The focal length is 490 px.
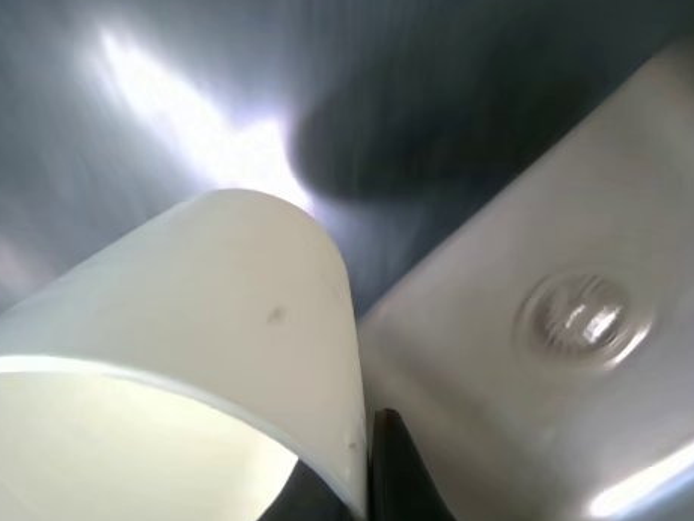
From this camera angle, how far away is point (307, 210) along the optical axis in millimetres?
214

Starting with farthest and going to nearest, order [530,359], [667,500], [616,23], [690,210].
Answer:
[667,500] > [530,359] > [690,210] > [616,23]

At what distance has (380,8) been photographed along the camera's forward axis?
0.580 ft

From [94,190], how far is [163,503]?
0.160 meters

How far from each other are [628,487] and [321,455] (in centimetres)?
27.4

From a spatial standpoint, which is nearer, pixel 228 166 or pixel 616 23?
pixel 616 23

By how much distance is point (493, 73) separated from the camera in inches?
7.20

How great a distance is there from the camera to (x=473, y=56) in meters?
0.181

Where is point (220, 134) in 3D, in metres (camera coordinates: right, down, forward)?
(-0.052, -0.052, 0.204)

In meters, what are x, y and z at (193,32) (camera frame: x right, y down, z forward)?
(-0.058, -0.086, 0.187)

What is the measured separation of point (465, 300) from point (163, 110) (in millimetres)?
154

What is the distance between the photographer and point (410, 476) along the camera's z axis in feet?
0.231

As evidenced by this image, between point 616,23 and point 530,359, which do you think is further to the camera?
point 530,359

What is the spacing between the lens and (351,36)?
182mm

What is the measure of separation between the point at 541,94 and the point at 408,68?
0.168 ft

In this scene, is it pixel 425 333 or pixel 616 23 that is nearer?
pixel 616 23

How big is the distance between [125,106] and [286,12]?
7.6cm

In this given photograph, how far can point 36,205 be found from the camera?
225 millimetres

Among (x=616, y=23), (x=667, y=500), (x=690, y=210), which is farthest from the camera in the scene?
(x=667, y=500)

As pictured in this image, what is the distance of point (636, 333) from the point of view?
22.6 centimetres

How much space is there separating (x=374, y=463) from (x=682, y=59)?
183 millimetres

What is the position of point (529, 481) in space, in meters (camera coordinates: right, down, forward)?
(0.101, 0.123, 0.270)

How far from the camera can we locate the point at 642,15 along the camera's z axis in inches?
6.63
